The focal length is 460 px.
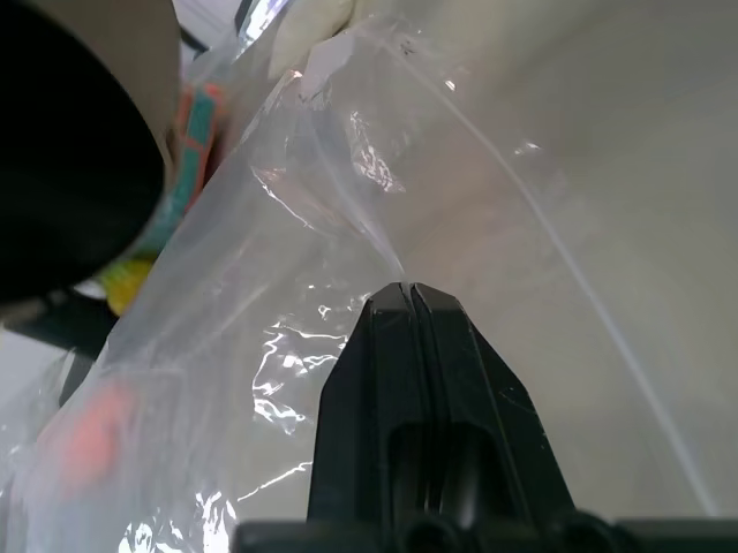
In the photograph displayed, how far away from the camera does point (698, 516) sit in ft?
0.321

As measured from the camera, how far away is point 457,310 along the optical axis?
0.077 m

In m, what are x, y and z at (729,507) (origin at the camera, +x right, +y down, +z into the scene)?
(0.080, 0.051, 0.097)

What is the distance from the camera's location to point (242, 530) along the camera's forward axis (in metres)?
0.049

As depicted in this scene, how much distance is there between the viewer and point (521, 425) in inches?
2.38

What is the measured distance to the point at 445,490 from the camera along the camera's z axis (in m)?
0.062

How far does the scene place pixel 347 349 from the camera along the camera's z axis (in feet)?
0.236

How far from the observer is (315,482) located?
5.5cm

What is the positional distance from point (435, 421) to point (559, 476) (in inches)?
0.66

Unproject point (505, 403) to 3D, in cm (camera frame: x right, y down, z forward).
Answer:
(1.9, 1.8, 6.3)

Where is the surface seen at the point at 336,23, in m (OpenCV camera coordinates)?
(-0.026, -0.212, 0.368)

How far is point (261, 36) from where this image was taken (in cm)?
53.7

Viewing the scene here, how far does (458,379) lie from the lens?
6.3cm

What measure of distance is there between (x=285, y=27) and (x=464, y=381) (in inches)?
18.10
